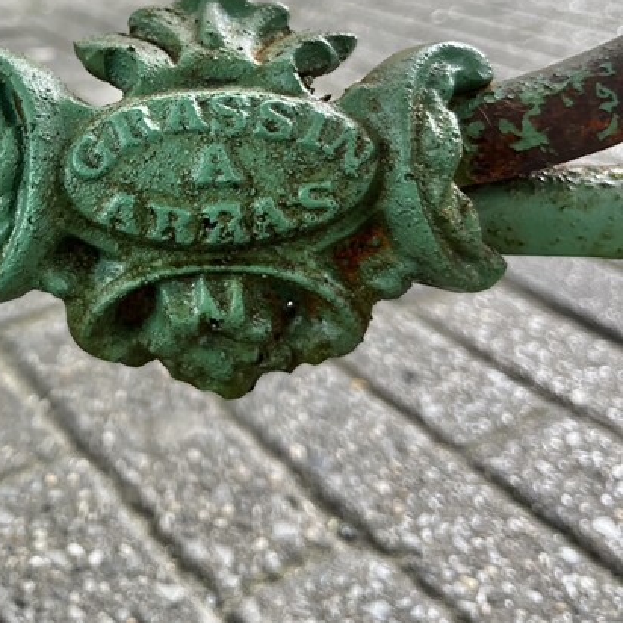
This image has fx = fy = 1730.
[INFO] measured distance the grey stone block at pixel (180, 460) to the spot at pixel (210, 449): 1.0 centimetres
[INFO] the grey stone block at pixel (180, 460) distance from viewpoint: 51.8 centimetres
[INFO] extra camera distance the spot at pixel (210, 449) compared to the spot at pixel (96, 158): 12.7 centimetres
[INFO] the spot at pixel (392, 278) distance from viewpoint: 40.0 centimetres
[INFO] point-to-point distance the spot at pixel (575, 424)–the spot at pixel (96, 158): 21.3 centimetres
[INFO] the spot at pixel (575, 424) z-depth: 52.9 centimetres
